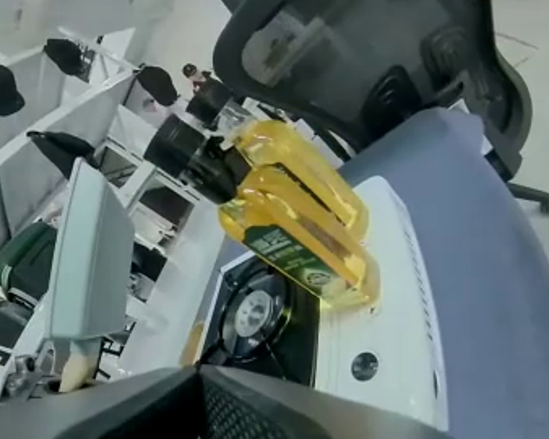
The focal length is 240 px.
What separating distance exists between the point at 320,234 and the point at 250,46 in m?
0.32

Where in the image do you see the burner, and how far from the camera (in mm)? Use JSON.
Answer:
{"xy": [257, 308], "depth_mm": 315}

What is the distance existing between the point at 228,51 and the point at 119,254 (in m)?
0.33

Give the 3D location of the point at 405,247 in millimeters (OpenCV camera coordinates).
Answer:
(122, 24, 227)

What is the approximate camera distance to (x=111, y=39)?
2.70m

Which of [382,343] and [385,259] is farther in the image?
[385,259]

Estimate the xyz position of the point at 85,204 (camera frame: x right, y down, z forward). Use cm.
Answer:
(-18.2, -2.0, 19.3)

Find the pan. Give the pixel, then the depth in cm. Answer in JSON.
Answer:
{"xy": [88, 260], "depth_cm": 17.9}

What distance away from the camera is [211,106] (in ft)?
0.61

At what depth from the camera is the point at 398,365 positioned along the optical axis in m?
0.16

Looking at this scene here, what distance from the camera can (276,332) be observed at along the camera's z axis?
0.851 ft

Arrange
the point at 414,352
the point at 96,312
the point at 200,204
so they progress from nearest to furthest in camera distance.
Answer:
the point at 414,352
the point at 96,312
the point at 200,204

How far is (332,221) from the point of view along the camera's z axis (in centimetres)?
18.7

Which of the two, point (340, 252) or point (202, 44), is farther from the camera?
point (202, 44)

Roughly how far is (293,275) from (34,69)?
1593 mm

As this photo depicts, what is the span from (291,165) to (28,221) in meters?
1.38

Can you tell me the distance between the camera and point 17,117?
85.6 centimetres

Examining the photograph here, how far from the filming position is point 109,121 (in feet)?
4.27

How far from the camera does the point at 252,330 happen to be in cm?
29.2
